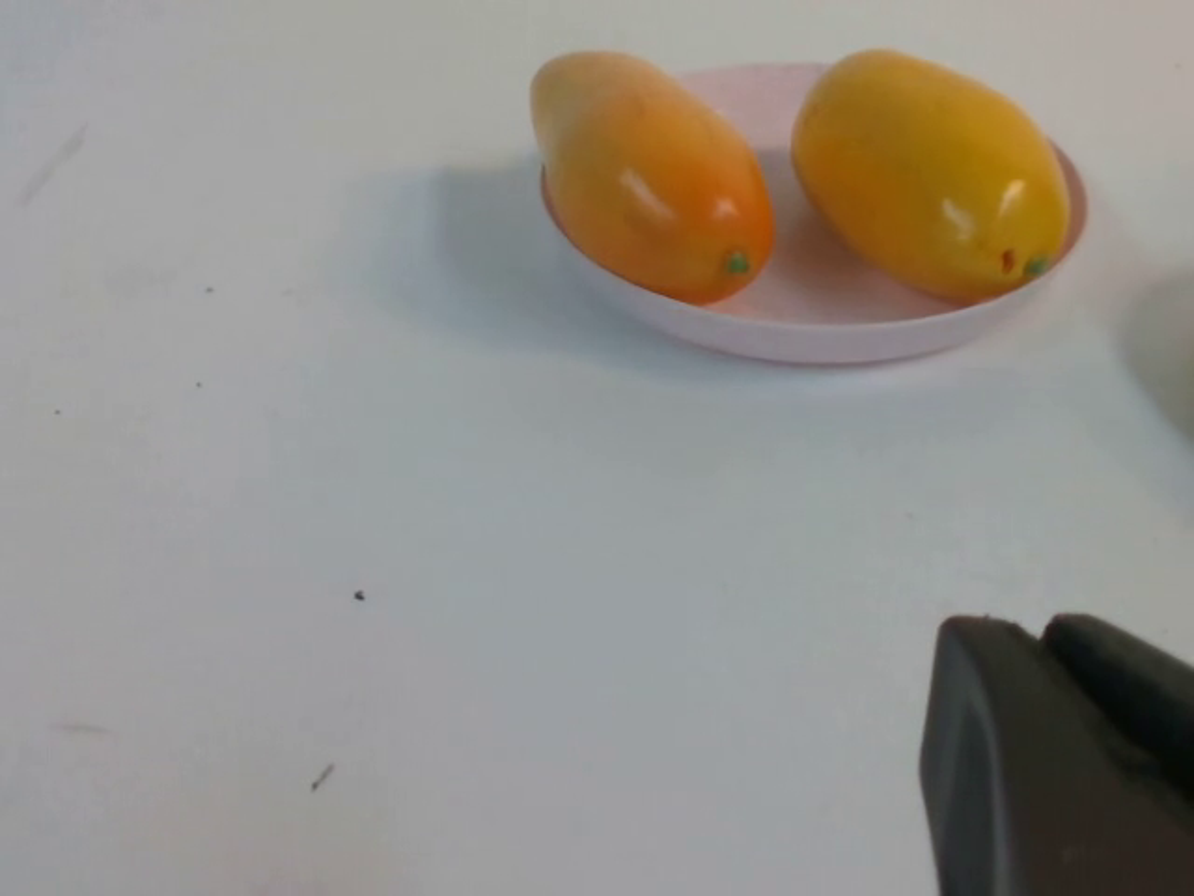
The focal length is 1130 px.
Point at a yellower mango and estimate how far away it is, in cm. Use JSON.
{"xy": [930, 174], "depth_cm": 33.8}
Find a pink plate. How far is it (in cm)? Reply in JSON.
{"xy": [819, 310], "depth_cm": 36.7}
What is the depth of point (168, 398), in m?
0.342
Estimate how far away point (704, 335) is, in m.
0.343
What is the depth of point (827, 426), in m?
0.328
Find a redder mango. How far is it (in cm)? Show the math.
Pixel: (653, 178)
Edge pixels: (586, 253), (703, 102)
Span in pixels = √((703 - 586)² + (253 - 102)²) = 191 px
Actual span ≈ 6.1 cm
Depth = focal length × actual span / span in pixels = 1130 × 6.1 / 191 = 36.1 cm
